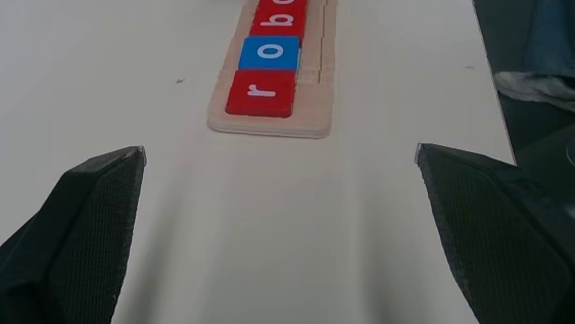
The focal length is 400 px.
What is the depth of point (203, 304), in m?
0.134
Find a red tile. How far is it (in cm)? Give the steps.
Position in the image: (260, 93)
Edge pixels: (230, 91), (293, 94)
Apparent span = sqrt((293 - 230)**2 + (94 - 91)**2) = 63 px
Actual span ~ 3.1 cm
Depth = focal length * actual span / apparent span = 400 * 3.1 / 63 = 19.7 cm
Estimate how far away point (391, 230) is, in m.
0.148
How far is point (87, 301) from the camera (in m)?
0.068
